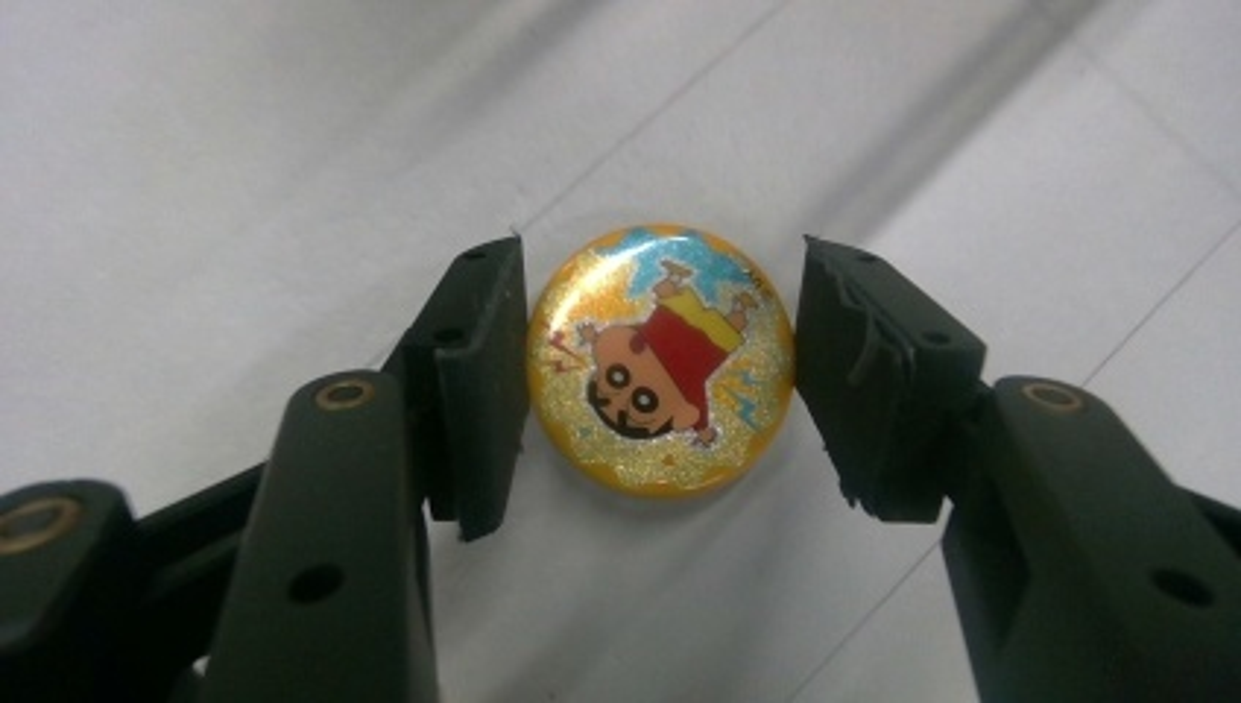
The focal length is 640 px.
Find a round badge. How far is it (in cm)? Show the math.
Position in the image: (660, 335)
Opposite edges: (660, 227), (660, 493)
Apparent size = 493 − 227 = 266 px
Real size ≈ 3.9 cm
Distance from the camera = focal length × real size ÷ apparent size = 640 × 3.9 ÷ 266 = 9.4 cm
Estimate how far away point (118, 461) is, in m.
0.111
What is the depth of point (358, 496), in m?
0.060
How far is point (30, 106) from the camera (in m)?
0.117
